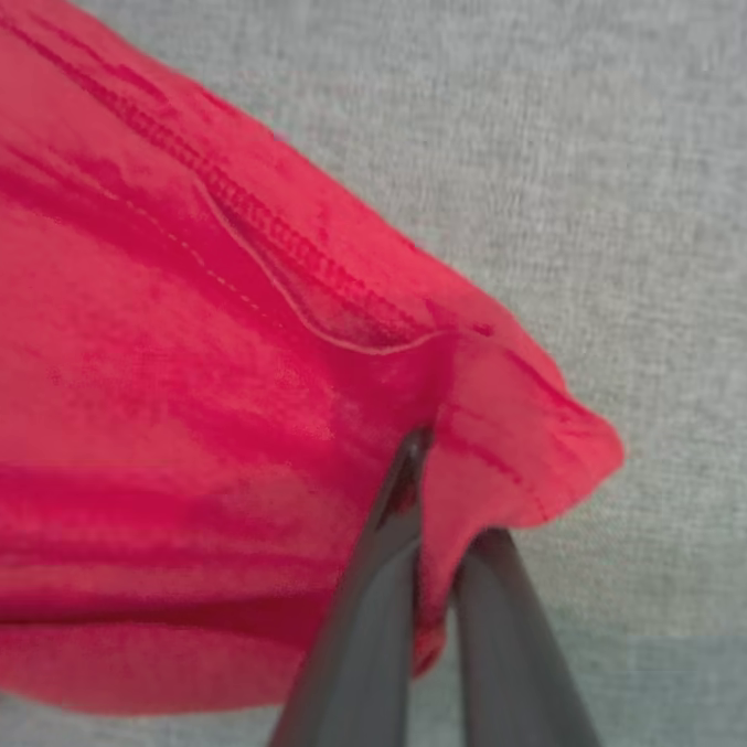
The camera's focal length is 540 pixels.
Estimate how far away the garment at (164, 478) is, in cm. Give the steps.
Actual size ≈ 12.6 cm
Opposite edges: (164, 68), (164, 711)
Size in pixels = 711 - 68 = 643 px
Distance = focal length × actual size / size in pixels = 540 × 12.6 / 643 = 10.6 cm
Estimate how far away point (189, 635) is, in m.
0.107
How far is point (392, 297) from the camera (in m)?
0.102
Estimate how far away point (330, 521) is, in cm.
10.6
